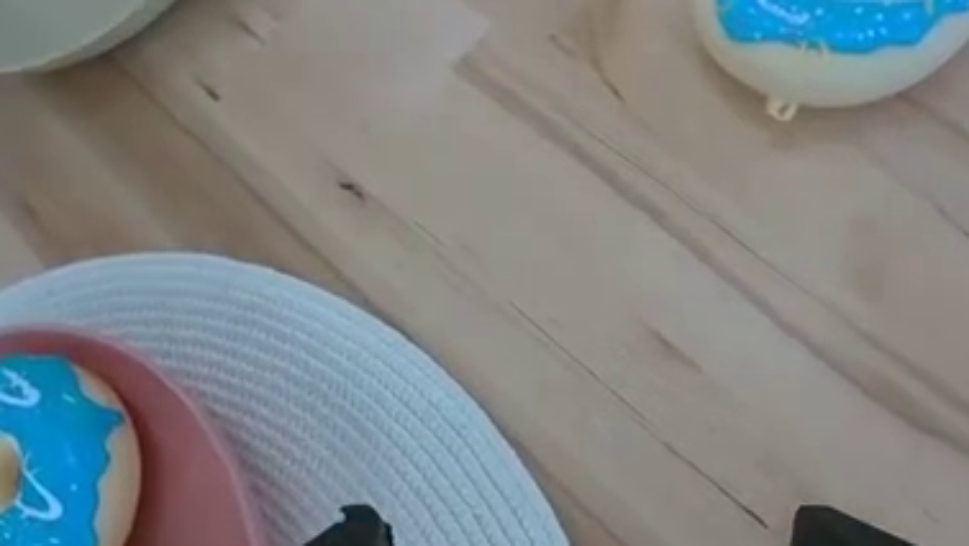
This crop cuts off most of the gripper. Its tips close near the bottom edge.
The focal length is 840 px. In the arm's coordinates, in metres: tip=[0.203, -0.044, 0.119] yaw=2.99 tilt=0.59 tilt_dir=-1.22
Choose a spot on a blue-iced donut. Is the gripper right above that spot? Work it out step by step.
Blue-iced donut: pixel (32, 467)
Spot straight below the gripper: (696, 530)
Error right in the picture ≈ -0.198 m
Error up in the picture ≈ 0.018 m
Picture right, in the arm's axes = (cos(yaw), sin(yaw)) = (cos(2.99), sin(2.99)) = (-0.989, 0.151)
Picture up, in the arm's axes = (-sin(yaw), cos(yaw)) = (-0.151, -0.989)
Move = error right × picture right + error up × picture up = -0.198 × (-0.989, 0.151) + 0.018 × (-0.151, -0.989) = (0.193, -0.048) m
Target = tip + move = (0.203, -0.044) + (0.193, -0.048) = (0.396, -0.092) m
Distance to move = √(0.193² + (-0.048)²) = 0.199 m
Lined up (within 0.02 m)? 0.199 ≥ 0.02, so no
